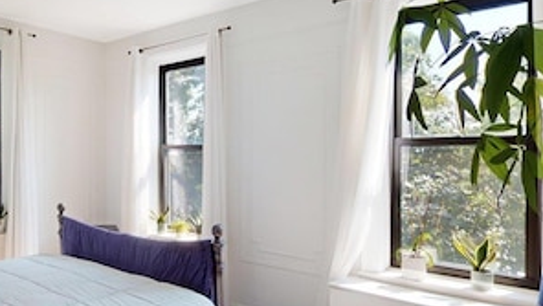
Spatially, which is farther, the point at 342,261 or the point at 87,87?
the point at 87,87

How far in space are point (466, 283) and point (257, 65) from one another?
2.00 meters

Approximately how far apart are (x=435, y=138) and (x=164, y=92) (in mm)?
2394

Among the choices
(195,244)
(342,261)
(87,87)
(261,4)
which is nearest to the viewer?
(195,244)

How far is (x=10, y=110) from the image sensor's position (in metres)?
3.56

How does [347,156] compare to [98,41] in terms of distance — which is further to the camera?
[98,41]

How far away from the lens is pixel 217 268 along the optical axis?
8.28ft

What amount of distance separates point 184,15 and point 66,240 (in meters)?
2.19

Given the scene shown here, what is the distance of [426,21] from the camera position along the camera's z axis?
2.94ft

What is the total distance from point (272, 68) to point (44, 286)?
2279mm

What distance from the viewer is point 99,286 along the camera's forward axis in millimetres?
2340

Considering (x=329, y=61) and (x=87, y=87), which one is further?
(x=87, y=87)

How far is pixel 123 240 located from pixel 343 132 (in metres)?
1.59

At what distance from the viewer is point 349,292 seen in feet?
9.59

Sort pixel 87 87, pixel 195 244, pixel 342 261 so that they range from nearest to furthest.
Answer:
pixel 195 244 < pixel 342 261 < pixel 87 87

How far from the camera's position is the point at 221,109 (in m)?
3.75

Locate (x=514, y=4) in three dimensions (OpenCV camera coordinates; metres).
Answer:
(1.30, -0.85, 3.06)

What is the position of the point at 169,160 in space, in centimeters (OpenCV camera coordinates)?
(-101, 7, 429)

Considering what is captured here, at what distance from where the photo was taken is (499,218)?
9.97ft

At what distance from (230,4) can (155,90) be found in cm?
114

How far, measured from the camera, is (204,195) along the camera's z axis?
374cm

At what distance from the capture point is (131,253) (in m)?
2.72

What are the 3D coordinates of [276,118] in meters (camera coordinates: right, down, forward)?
(-0.01, -0.26, 3.58)
